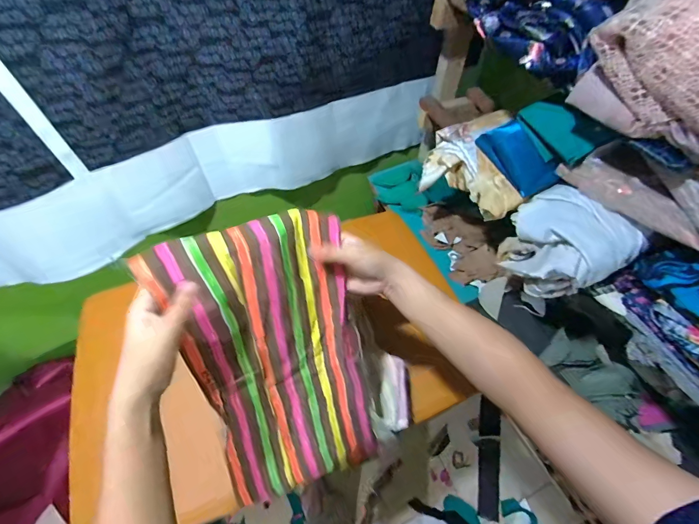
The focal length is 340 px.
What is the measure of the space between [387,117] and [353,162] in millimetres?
175

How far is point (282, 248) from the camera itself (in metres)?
0.390

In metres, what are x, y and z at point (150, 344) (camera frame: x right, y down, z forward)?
(-0.174, 0.072, 0.298)

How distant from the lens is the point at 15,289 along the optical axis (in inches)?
52.51

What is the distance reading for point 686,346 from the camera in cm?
47.8

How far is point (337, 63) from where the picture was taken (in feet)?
2.692

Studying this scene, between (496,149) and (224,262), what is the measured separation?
546mm

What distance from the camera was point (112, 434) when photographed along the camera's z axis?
27.2 centimetres

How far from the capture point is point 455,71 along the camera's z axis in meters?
0.883

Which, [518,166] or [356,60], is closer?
[518,166]

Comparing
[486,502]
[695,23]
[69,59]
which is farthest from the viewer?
[486,502]

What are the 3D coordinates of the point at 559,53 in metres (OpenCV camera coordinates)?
(0.323, -0.321, 0.525)

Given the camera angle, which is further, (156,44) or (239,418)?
(156,44)

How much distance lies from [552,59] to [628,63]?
11.9 cm

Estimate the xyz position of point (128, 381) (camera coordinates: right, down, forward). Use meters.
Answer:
(-0.182, 0.099, 0.282)

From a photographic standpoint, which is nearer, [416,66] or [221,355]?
[221,355]

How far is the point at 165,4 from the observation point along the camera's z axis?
24.25 inches

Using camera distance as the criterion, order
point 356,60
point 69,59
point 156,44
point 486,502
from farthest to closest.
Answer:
point 486,502
point 356,60
point 156,44
point 69,59

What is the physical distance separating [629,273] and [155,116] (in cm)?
95.7

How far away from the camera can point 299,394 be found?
0.483 m

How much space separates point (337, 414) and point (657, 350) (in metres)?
0.503

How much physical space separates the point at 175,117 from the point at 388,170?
0.636 m

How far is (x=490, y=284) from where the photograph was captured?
0.853 metres
